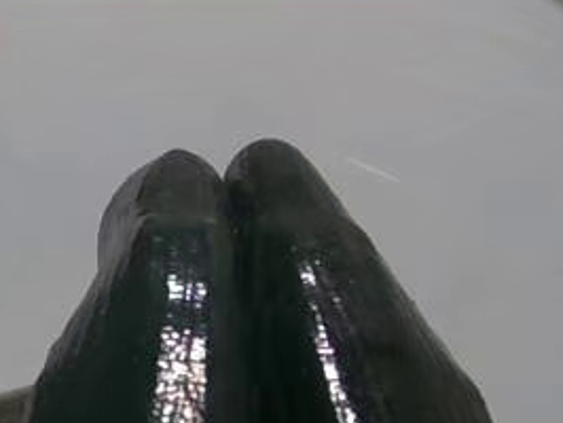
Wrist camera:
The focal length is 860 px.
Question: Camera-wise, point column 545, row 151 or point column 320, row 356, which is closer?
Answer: point column 320, row 356

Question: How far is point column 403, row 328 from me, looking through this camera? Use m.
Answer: approx. 0.069 m

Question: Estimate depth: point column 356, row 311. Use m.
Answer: approx. 0.069 m

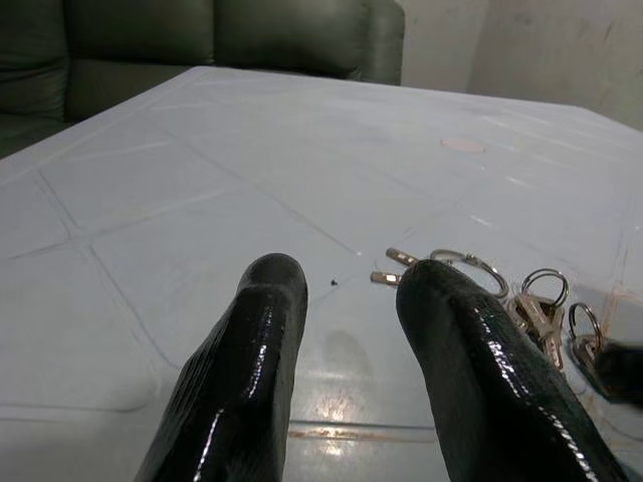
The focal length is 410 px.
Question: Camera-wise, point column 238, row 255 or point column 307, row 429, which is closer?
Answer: point column 307, row 429

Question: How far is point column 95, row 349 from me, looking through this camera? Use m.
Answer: approx. 0.142 m

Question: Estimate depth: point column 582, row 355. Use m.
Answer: approx. 0.171 m

